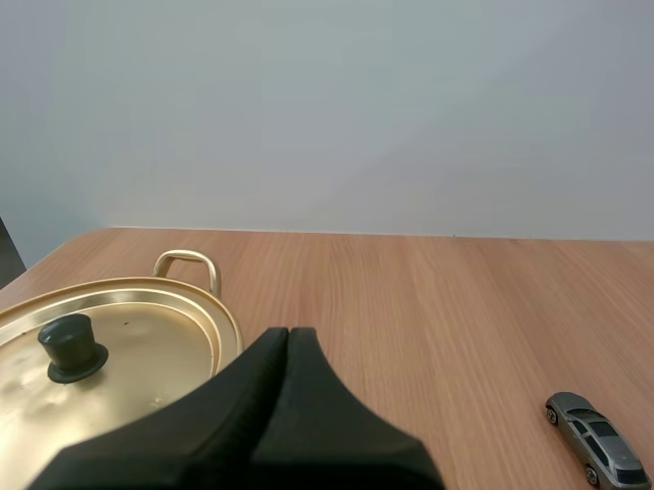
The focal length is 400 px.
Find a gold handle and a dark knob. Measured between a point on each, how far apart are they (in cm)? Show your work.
Gold handle: pixel (188, 272), depth ≈ 42.2 cm
Dark knob: pixel (72, 346), depth ≈ 19.6 cm
Gap across the image ≈ 3.2 cm
Depth gap = 42.2 - 19.6 = 22.6 cm
Straight-line distance = √(gap across the image² + depth gap²) = √(3.2² + 22.6²) = 22.8 cm
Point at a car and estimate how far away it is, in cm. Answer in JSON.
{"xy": [597, 452], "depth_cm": 22.6}
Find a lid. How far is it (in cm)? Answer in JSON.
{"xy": [112, 353], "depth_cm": 22.3}
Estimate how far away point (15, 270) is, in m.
0.59
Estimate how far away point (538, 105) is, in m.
0.42
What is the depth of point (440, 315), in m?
0.36
